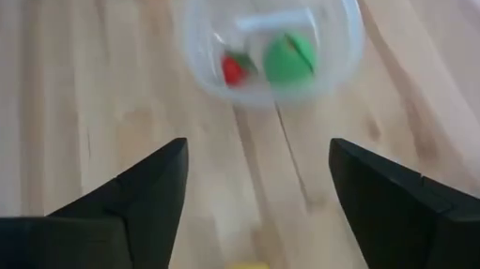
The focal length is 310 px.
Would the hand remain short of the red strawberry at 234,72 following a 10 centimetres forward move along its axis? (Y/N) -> Y.
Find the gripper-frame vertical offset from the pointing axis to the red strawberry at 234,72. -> Down: 3.4 centimetres.
